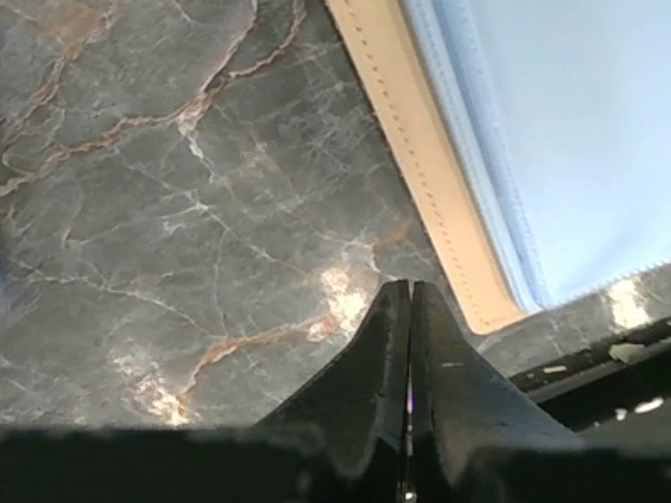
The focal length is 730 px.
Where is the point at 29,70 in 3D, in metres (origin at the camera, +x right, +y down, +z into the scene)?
(-0.057, -0.034, 0.142)

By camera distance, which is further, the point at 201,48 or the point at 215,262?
the point at 215,262

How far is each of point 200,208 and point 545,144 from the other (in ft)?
0.248

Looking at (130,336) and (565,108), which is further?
(130,336)

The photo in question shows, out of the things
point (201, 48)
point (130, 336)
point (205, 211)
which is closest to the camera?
point (201, 48)

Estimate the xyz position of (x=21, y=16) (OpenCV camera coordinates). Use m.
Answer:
(-0.056, -0.042, 0.135)

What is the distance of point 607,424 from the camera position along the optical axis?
8.89 inches

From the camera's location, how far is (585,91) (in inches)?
5.56

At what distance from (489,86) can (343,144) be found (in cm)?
3.4

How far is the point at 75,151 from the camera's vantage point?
0.153 meters

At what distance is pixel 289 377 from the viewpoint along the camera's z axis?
20.0cm

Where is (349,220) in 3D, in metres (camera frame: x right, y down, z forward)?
(0.004, -0.007, 0.169)

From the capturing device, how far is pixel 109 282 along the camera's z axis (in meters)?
0.175

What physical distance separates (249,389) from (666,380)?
128 mm

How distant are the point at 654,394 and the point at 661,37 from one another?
0.420 feet

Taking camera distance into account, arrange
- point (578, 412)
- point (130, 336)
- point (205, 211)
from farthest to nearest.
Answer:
point (578, 412) > point (130, 336) > point (205, 211)

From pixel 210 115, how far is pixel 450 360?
7.7 cm

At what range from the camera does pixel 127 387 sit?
196mm

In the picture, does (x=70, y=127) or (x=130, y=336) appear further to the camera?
(x=130, y=336)

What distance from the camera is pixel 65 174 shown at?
15.6 cm

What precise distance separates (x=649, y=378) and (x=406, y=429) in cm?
17.0

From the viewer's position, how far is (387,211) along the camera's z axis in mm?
169

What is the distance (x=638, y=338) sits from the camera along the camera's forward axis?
21.5 cm
